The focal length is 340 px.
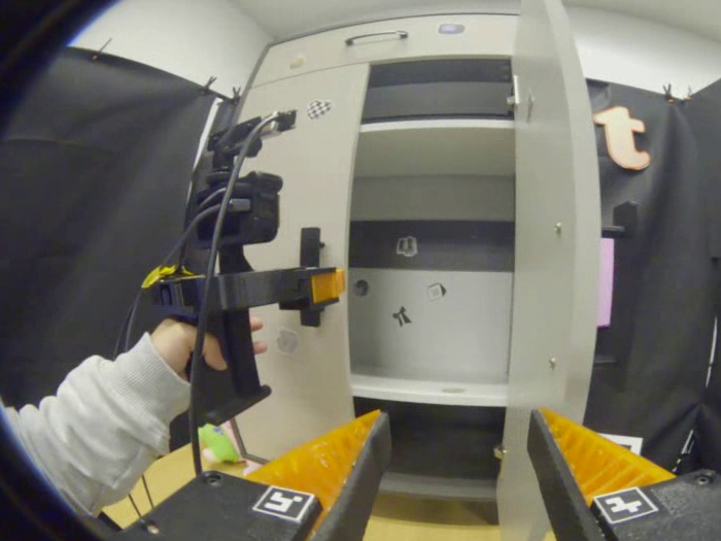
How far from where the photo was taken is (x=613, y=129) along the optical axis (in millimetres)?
757

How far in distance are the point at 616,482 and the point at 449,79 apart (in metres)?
0.64

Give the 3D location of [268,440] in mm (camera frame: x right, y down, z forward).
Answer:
(-204, 358, 551)

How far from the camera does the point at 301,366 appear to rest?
0.50m

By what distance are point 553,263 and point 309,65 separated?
0.58 m

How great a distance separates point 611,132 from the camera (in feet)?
2.50

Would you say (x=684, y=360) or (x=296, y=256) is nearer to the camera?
(x=296, y=256)

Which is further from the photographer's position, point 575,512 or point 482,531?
point 482,531

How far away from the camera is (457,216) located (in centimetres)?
65.6

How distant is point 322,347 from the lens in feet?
1.58

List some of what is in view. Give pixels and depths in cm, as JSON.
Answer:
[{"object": "shoe cabinet", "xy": [414, 38], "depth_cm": 43.8}]

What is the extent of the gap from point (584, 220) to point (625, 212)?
4.9 centimetres

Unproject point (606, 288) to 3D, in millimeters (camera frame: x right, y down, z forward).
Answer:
(698, 51, 759)

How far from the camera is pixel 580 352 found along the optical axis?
137 mm

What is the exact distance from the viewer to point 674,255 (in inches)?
26.55

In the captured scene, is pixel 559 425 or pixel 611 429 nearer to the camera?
pixel 559 425

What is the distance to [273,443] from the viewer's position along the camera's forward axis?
54.7 centimetres

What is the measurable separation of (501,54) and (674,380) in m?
1.17
